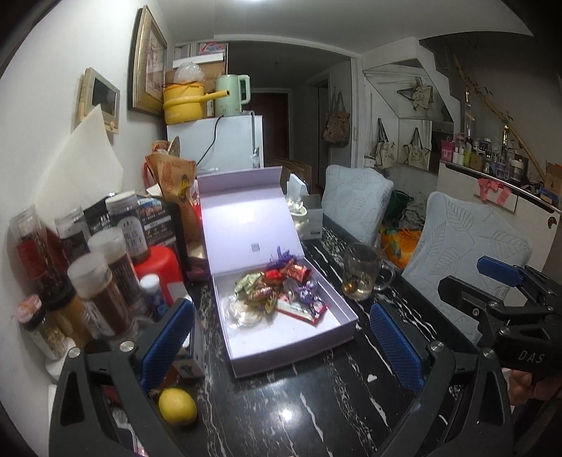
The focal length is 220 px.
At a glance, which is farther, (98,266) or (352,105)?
(352,105)

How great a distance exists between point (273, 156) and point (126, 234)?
13.041 feet

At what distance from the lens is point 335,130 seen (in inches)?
85.90

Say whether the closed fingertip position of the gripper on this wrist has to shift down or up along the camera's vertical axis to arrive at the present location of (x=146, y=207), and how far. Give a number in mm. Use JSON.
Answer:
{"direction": "up", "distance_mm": 98}

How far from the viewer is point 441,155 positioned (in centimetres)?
135.6

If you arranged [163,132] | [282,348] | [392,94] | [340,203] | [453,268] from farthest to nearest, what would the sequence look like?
[392,94]
[163,132]
[340,203]
[453,268]
[282,348]

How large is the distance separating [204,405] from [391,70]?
286.0 cm

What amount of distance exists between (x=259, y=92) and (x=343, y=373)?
13.853 ft

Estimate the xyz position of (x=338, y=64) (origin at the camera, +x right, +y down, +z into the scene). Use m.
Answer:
(0.669, -1.972, 1.802)

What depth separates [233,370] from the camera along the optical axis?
12.09 inches

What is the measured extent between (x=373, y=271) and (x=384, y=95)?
7.567 ft

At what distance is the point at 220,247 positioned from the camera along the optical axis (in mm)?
484

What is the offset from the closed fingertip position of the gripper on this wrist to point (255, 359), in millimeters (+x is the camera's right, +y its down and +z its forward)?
(-37, 146, 155)

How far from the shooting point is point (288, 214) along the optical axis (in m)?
0.559

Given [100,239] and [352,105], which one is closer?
[100,239]

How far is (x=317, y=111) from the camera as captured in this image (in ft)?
9.674

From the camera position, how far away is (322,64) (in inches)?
75.37

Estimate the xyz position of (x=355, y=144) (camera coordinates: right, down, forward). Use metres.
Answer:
(0.764, -0.936, 1.933)

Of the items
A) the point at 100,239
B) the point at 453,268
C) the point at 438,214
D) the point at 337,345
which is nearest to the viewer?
the point at 100,239

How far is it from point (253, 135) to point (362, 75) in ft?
5.072

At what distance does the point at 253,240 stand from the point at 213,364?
0.294 m

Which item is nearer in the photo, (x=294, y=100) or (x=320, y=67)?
(x=320, y=67)

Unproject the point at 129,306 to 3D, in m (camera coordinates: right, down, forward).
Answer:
(-0.224, 0.102, 0.252)

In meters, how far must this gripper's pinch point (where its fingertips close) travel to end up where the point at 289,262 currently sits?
0.339

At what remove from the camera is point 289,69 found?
7.318ft

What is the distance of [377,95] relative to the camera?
175.1 centimetres

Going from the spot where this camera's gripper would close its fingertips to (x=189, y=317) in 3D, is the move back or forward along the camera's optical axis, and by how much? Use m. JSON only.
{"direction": "back", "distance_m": 0.024}
